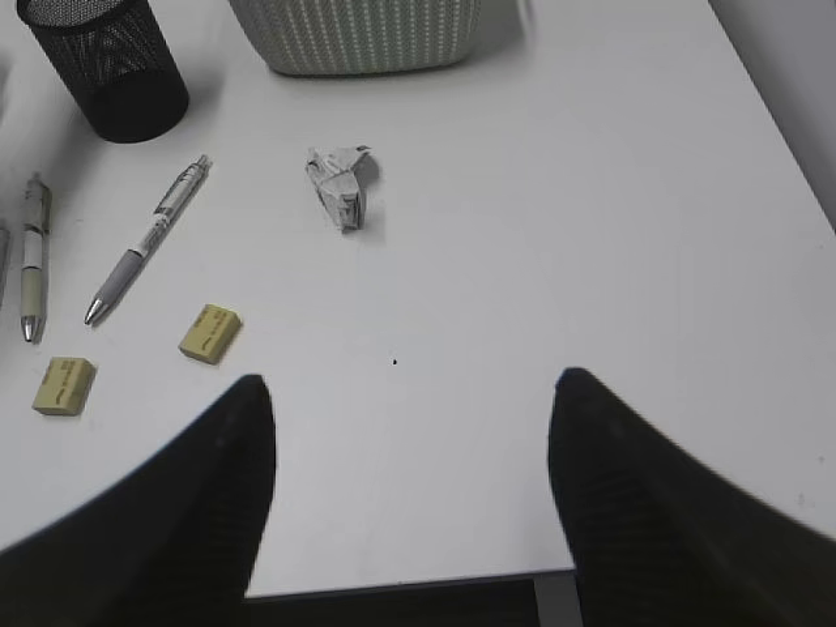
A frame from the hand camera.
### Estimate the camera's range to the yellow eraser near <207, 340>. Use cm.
About 36.4 cm.

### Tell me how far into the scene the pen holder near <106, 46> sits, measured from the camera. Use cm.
I'd say 41.7 cm.

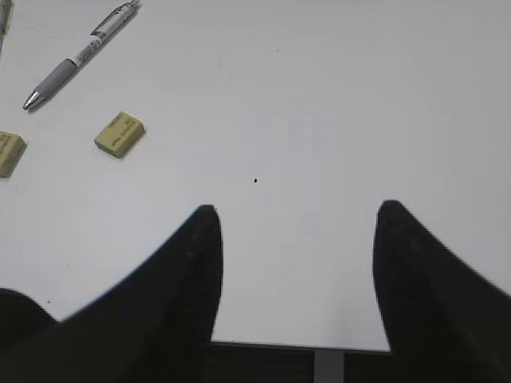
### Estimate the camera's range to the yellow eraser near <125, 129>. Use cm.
About 35.5 cm.

